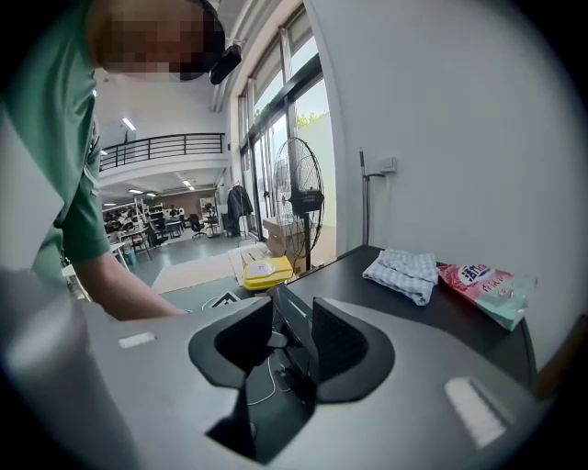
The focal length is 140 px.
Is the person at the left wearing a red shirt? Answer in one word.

No

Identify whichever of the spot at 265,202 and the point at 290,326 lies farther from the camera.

The spot at 265,202

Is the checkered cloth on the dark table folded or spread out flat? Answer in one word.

Folded

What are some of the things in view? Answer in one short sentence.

There is a person, a standing fan, a checkered cloth, a red and green packet, a yellow object, a dark table and tall windows.

